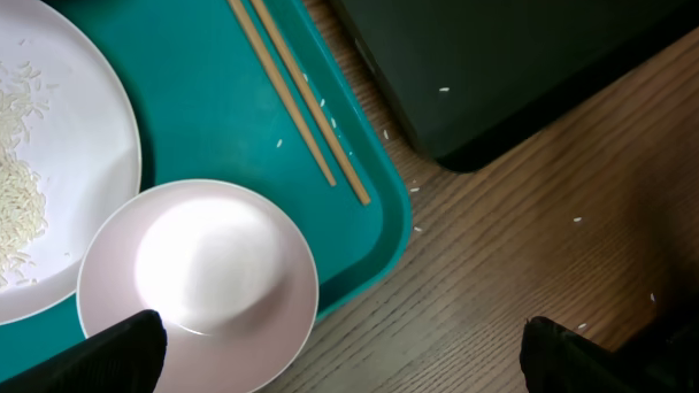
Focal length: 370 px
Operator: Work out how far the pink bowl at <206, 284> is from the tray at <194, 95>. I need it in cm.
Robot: 11.6 cm
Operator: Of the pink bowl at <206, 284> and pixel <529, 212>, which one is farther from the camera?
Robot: pixel <529, 212>
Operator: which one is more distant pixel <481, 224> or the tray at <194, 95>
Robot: pixel <481, 224>
